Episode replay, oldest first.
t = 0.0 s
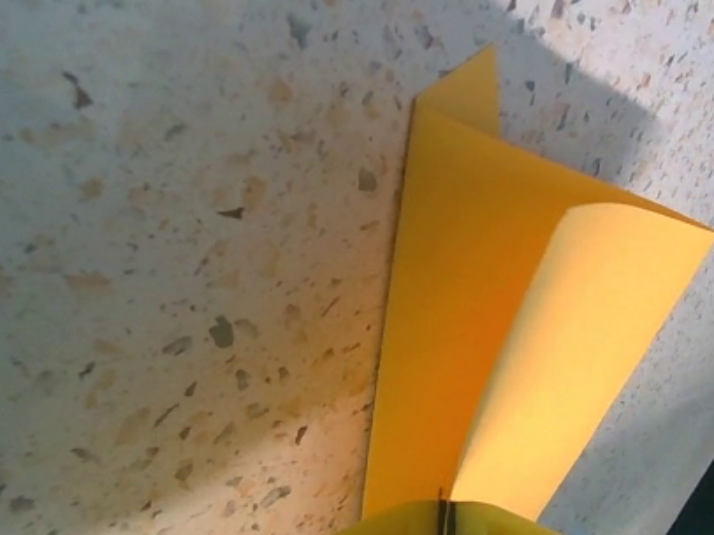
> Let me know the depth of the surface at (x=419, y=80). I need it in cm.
8.8
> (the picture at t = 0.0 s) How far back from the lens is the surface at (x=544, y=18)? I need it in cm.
9.9
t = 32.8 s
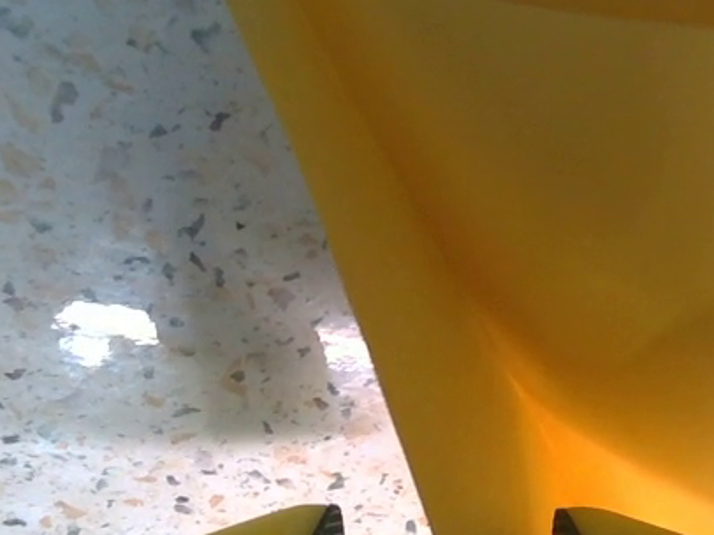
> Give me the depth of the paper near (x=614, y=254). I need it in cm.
9.6
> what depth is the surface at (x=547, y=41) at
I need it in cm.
8.2
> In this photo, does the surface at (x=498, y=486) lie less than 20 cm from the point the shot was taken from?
Yep
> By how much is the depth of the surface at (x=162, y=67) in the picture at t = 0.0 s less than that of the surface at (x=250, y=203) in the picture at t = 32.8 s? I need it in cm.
2.6
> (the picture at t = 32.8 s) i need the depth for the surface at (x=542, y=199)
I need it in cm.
9.1
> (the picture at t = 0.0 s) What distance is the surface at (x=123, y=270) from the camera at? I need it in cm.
7.2
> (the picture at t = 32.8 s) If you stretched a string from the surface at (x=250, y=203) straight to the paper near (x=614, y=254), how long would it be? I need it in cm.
5.1
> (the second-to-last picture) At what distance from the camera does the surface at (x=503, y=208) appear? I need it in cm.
9.2
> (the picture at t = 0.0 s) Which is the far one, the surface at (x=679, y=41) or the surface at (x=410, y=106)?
surface at (x=679, y=41)
